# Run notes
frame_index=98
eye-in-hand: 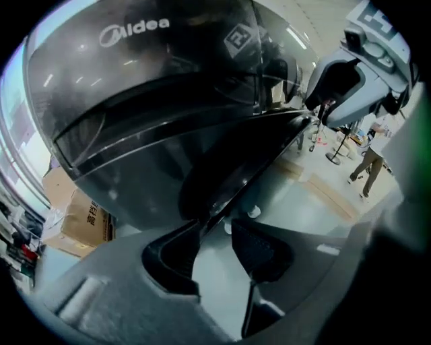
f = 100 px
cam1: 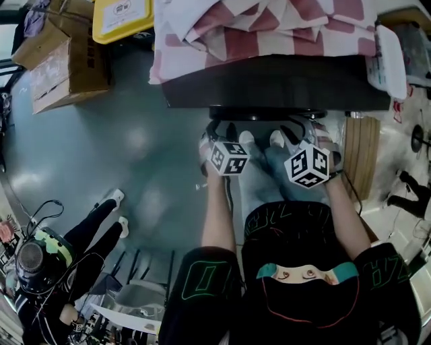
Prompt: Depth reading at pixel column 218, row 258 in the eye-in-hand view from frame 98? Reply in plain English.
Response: Maybe 50.6 cm.

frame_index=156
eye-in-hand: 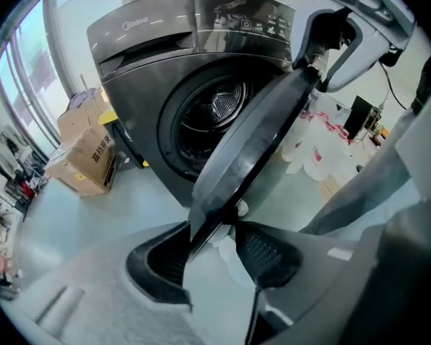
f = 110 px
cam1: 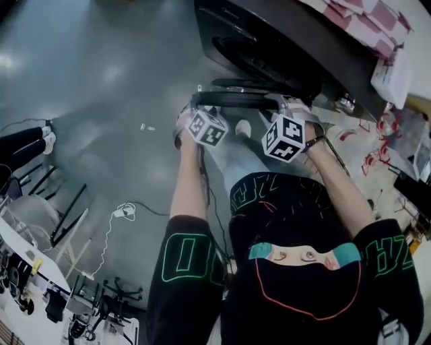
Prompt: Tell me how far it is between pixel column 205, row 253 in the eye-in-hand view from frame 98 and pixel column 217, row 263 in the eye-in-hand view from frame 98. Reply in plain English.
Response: 9.6 cm or so.

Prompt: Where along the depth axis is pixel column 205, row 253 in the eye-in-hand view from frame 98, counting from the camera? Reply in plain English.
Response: The camera is 52.4 cm from pixel column 205, row 253 in the eye-in-hand view from frame 98.

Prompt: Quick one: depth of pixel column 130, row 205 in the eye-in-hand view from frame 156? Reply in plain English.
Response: About 69.4 cm.

